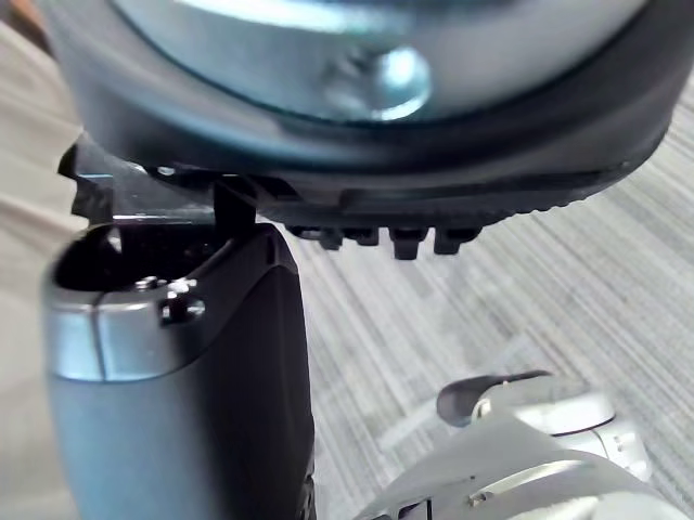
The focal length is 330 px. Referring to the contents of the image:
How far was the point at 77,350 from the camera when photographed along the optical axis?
48mm

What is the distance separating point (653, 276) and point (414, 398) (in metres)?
0.43

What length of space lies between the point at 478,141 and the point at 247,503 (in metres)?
0.08

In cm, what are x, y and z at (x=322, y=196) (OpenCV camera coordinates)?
(-0.6, -1.4, 6.7)

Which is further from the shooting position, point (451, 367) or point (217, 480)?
point (451, 367)

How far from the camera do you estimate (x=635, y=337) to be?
495mm

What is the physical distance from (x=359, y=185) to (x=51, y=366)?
5.7 centimetres

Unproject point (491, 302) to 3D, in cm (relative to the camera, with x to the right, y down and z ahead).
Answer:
(24.0, 6.6, 56.9)

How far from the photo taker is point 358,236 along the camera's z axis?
96mm

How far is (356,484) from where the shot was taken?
0.56 meters

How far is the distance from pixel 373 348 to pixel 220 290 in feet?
1.91

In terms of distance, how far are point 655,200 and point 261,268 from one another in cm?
71.9

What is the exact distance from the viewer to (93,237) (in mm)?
60

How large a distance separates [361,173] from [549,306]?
585 millimetres

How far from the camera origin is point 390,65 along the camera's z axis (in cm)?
4.8

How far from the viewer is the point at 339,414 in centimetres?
59.8

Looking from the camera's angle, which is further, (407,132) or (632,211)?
(632,211)

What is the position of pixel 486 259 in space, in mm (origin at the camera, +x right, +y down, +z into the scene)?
(242, -9, 597)

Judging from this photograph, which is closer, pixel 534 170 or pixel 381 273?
pixel 534 170

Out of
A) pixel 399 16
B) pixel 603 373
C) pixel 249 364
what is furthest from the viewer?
pixel 603 373

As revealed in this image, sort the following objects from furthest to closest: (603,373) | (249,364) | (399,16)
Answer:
(603,373) > (249,364) > (399,16)

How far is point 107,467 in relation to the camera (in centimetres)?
5.0

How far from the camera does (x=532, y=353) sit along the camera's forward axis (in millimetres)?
522
